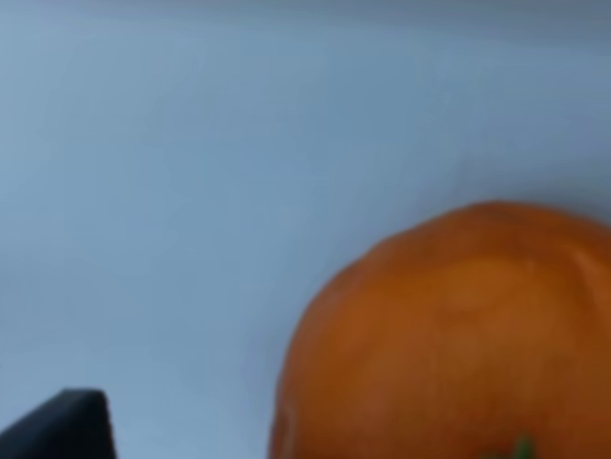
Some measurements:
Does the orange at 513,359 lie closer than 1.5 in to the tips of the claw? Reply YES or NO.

YES

